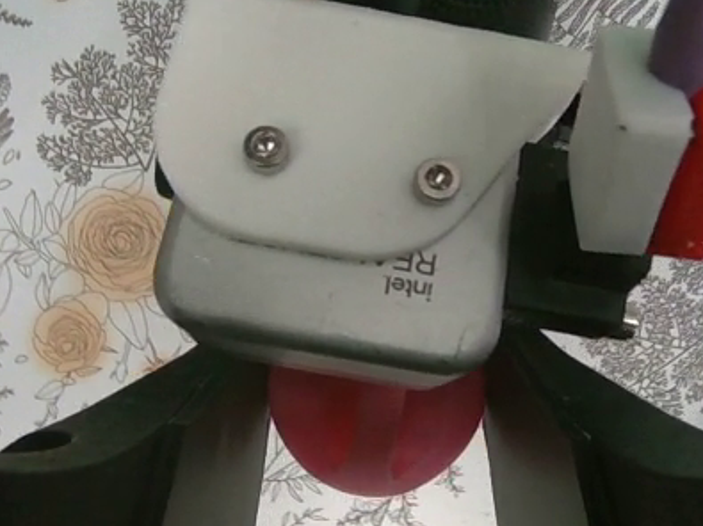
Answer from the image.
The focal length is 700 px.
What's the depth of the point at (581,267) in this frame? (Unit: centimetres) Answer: 8.2 cm
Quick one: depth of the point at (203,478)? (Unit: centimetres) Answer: 8.8 cm
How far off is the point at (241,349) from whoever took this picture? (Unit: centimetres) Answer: 8.9 cm
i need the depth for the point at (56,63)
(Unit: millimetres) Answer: 245 mm
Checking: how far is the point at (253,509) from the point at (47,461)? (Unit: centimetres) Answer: 6.1 cm
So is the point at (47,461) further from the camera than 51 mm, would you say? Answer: yes
